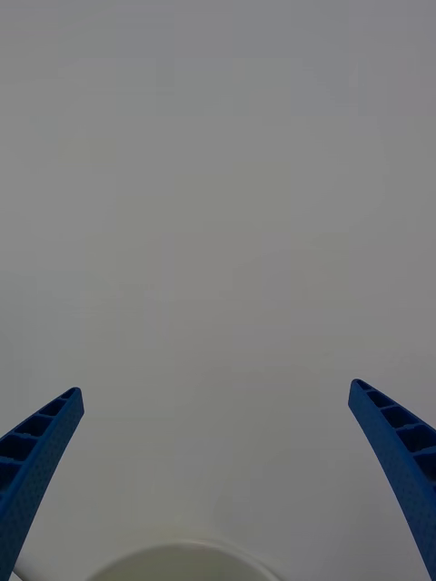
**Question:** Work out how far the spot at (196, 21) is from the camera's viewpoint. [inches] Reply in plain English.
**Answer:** The spot at (196, 21) lies at roughly 14.6 in from the camera.

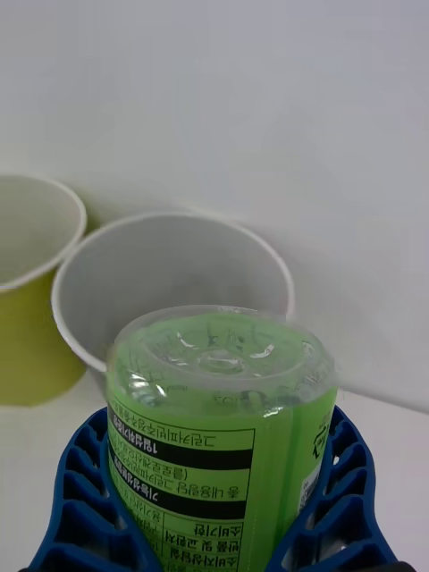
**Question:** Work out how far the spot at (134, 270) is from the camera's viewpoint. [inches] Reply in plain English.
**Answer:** The spot at (134, 270) lies at roughly 15.1 in from the camera.

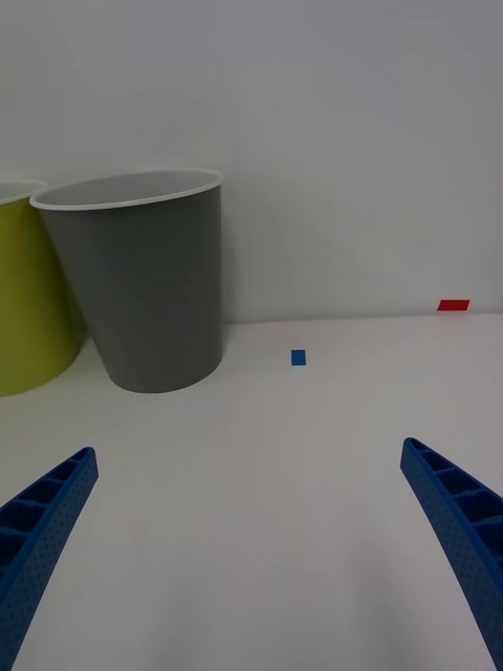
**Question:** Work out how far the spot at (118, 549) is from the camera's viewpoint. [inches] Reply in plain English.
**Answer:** The spot at (118, 549) lies at roughly 12.7 in from the camera.

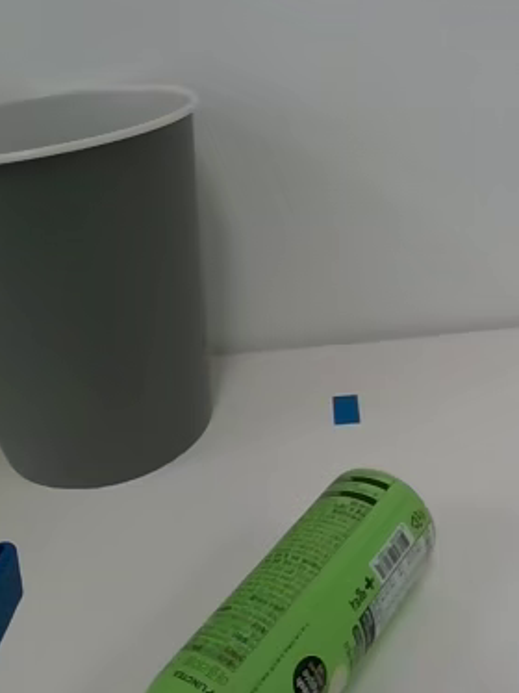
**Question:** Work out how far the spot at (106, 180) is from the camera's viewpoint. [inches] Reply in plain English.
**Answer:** The spot at (106, 180) lies at roughly 15.4 in from the camera.

